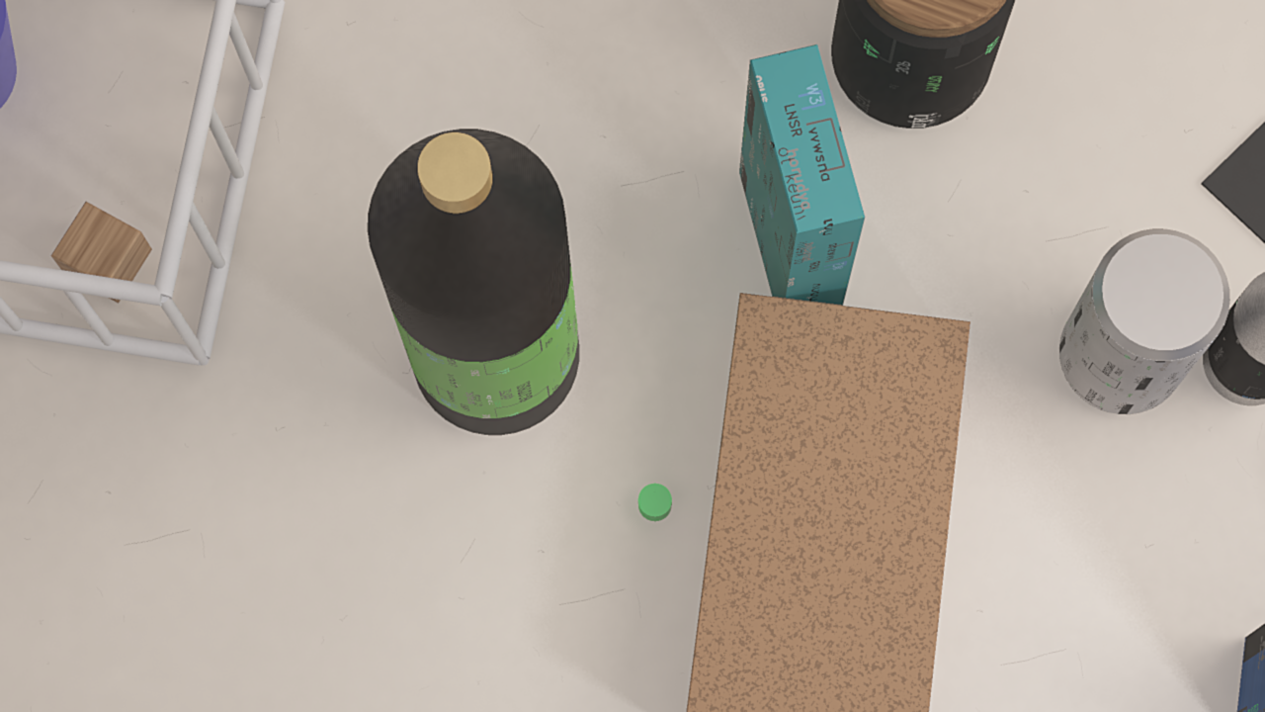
- which one is more distant the cap located at [654, 501] or the bottle located at [478, 278]
- The cap.
- What's the range from the camera to the can located at [1143, 320]? A rough figure will do.
- 1.3 m.
- distance from camera to the box located at [799, 178]? A rough figure will do.
- 1.3 m.
- Determine whether the surface at [509, 131] is positioned at a distance of less than 2 m from the camera. Yes or no?
- Yes.
- Camera-to-surface at [262, 554] range? A rough figure will do.
- 1.4 m.
- How far is the surface at [82, 233] to the box located at [799, 178]? A rough figure will do.
- 0.4 m.
- Work out how far the surface at [802, 434] is from the camera's viewpoint. A rough figure will do.
- 1.4 m.
